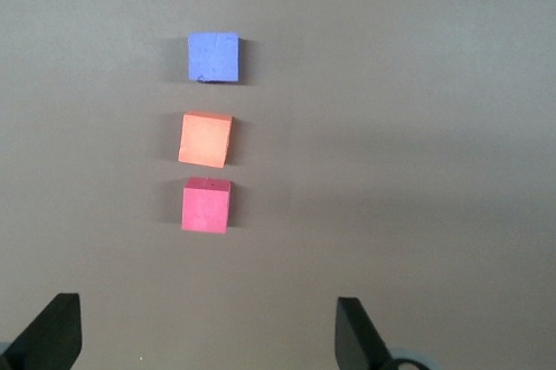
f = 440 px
**Are the gripper fingertips closer than 100 cm to the blue-purple cube seen at (211, 49)?**
yes

**Are the gripper fingertips closer than 66 cm to the pinkish-red cube seen at (206, 197)?**
yes

**Are the gripper fingertips closer than 26 cm to the orange block seen at (206, 130)?**
no

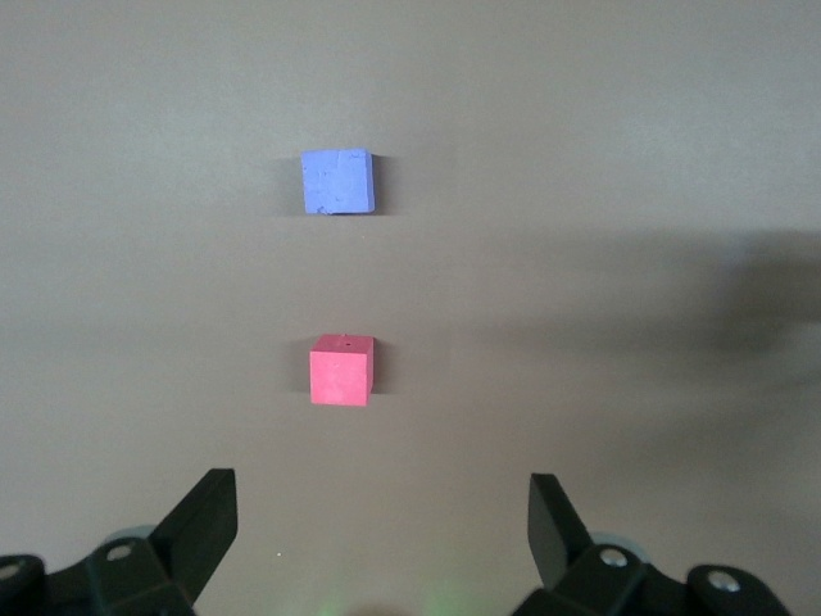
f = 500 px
**Are the gripper fingertips closer than 80 cm to the blue-purple cube seen at (338, 176)?**
yes

**Are the gripper fingertips closer than 76 cm to the pinkish-red cube seen at (340, 356)?**
yes

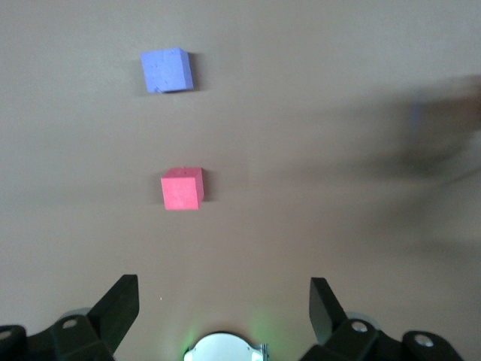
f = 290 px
**Are the gripper fingertips closer than 22 cm to the blue-purple cube seen at (166, 67)?**
no

**Are the gripper fingertips closer than 20 cm to the pinkish-red cube seen at (183, 186)?**
no

